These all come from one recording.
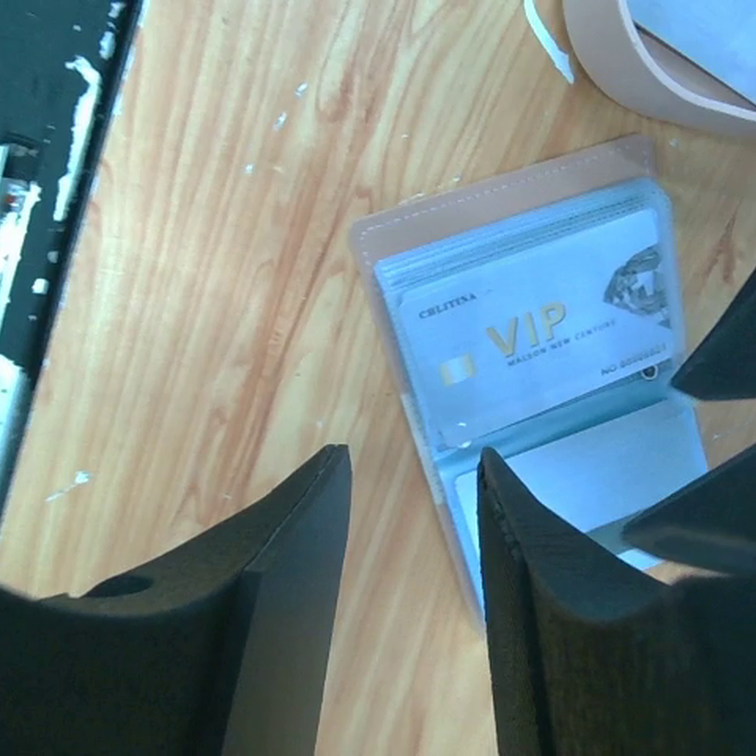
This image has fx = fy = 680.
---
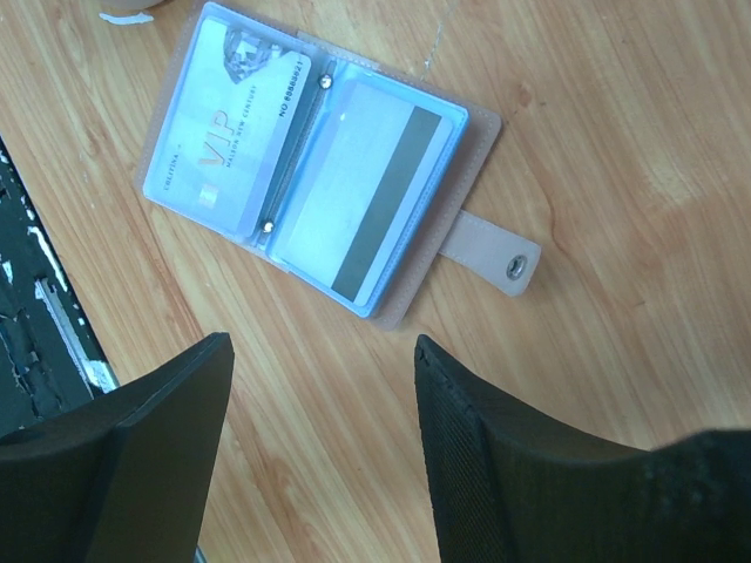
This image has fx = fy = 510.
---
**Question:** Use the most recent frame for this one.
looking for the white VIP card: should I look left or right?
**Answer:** left

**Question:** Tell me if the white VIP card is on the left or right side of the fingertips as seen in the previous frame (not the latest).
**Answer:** right

